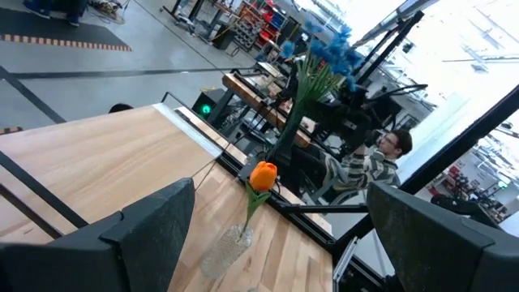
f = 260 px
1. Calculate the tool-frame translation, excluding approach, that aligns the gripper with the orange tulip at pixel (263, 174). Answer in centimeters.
0.7 centimeters to the left, 10.6 centimeters down.
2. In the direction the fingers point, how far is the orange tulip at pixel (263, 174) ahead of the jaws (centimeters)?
Around 23.8 centimeters.
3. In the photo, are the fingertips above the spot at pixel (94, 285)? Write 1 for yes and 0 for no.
1.
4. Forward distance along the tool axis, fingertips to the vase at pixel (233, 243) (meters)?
Around 0.316 meters.
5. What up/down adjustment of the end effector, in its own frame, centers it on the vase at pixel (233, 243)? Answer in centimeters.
29.0 centimeters down.
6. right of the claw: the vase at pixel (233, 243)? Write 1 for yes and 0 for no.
0
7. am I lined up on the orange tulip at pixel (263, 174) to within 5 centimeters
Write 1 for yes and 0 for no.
0
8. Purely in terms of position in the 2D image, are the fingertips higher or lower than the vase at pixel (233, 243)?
Higher.
